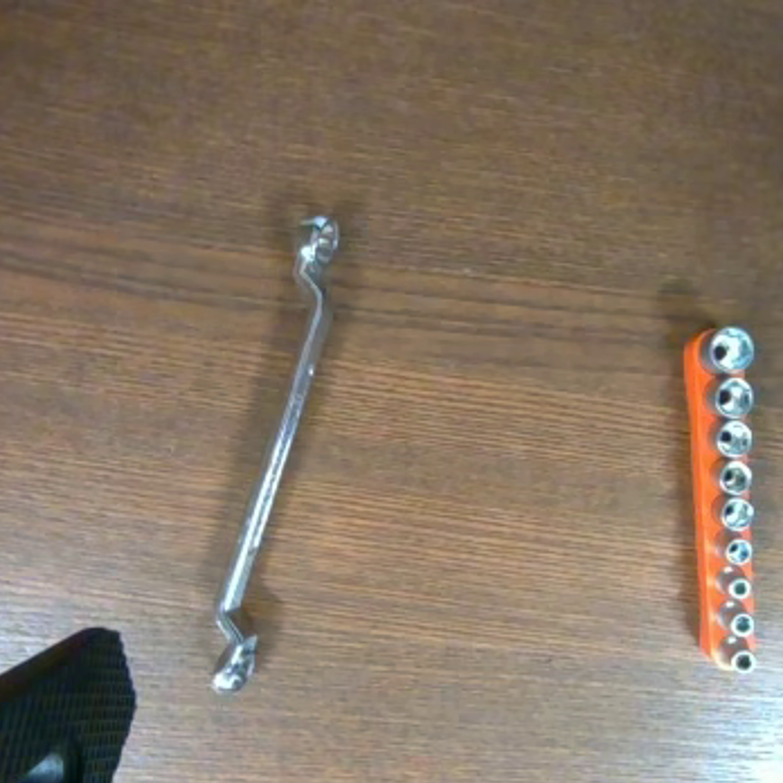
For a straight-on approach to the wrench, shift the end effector six centimetres left and one centimetre up.
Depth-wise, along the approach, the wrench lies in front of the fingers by eighteen centimetres.
